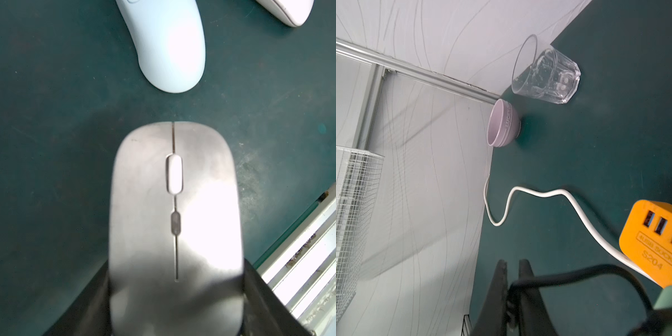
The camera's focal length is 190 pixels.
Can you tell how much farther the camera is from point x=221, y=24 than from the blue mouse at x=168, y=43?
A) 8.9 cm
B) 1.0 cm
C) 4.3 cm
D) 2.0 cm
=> C) 4.3 cm
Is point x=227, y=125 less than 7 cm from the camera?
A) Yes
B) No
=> B) No
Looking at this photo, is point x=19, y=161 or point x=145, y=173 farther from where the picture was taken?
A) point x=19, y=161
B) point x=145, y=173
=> A) point x=19, y=161
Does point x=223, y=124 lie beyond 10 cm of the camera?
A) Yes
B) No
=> A) Yes
